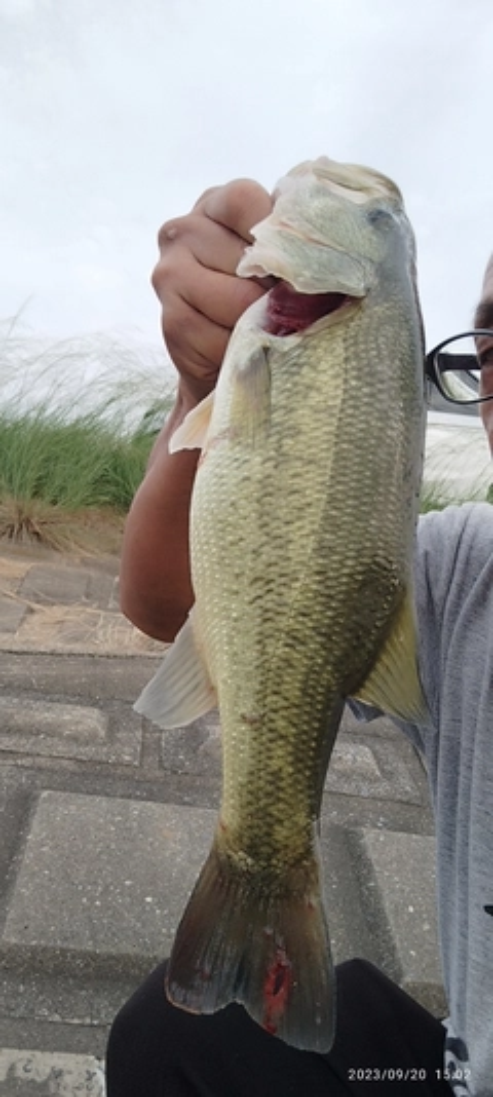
- I need to know which of the point at (140, 574) and the fish dorsal fin at (397, 672) is farther from the camera.
- the point at (140, 574)
- I need the depth offset of the point at (111, 933) relative to the point at (348, 508), please. No need to be exact.
- 30 centimetres
- Checking: how far is the fish dorsal fin at (397, 672) from the point at (140, 574)? No need to be exact.
- 20 centimetres
- Tell me the distance from the viewpoint to the point at (454, 826). No need to be exact.
- 74 centimetres
- Can you measure the point at (348, 508) to the point at (111, 933)? No need to be exact.
- 45 centimetres
